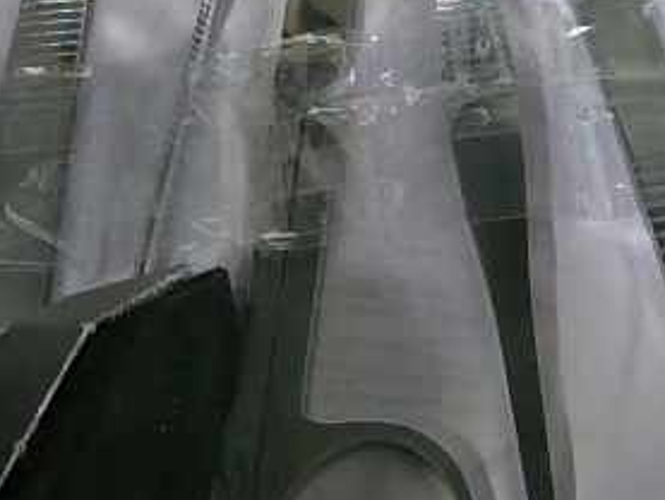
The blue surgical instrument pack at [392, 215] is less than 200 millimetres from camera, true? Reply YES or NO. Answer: YES
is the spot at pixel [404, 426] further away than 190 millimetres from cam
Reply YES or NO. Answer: NO
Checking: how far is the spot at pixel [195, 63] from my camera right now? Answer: 126 millimetres
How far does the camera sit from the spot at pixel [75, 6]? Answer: 134 millimetres
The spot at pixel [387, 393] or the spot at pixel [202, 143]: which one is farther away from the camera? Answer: The spot at pixel [202, 143]
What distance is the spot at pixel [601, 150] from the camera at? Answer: 108 millimetres
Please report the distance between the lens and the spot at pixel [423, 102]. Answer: 115 millimetres
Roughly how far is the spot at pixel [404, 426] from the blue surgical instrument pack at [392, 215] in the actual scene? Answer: 26 millimetres
